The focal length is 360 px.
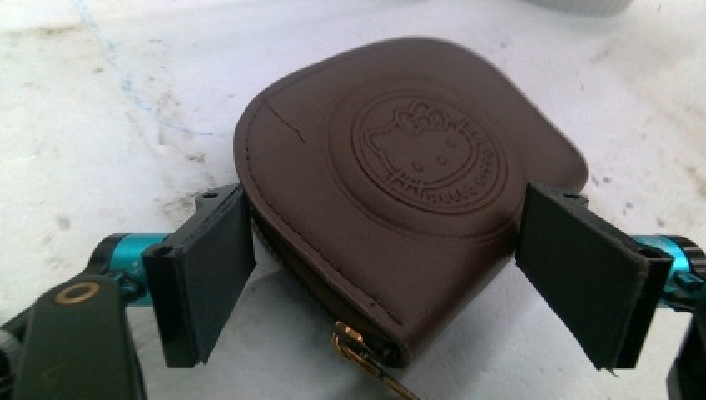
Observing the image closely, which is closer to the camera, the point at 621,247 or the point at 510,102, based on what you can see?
the point at 621,247

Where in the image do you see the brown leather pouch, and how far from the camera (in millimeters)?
(400, 192), 89 millimeters

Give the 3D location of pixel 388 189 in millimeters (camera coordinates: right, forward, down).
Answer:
(9, 89, -3)

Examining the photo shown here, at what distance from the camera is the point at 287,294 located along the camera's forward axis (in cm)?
10.4

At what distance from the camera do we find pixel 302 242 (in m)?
0.081

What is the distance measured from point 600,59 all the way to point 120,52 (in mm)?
258

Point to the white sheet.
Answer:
[107, 100]

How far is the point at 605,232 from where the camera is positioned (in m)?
0.069

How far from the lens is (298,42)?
0.556 feet

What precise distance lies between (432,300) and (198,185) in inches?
3.26

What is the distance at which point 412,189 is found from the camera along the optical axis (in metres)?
0.091

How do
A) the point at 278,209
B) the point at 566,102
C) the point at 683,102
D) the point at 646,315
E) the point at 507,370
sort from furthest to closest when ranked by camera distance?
the point at 683,102 > the point at 566,102 > the point at 507,370 > the point at 278,209 > the point at 646,315

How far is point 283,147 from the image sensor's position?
0.093 m

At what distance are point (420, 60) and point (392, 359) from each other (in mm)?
93

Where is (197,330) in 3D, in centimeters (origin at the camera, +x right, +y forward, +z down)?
(-2.8, 6.5, 2.4)

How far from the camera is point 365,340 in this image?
0.254ft

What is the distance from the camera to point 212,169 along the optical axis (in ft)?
0.402

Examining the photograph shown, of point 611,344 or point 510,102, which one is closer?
point 611,344
